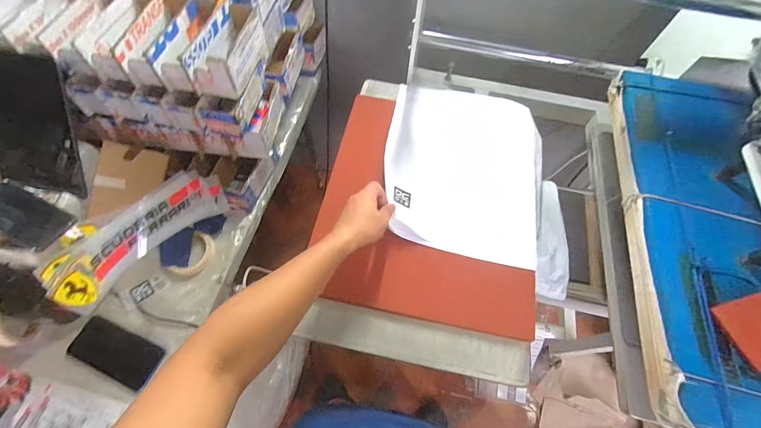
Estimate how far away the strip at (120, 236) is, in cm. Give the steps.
Edge pixels: (49, 298), (214, 176)
Real span ~ 43.0 cm
Span in the image = sqrt((214 - 49)**2 + (298 - 176)**2) = 205 px
Focal length ~ 330 px
Distance from the camera = focal length * real span / span in the image = 330 * 43.0 / 205 = 69.2 cm
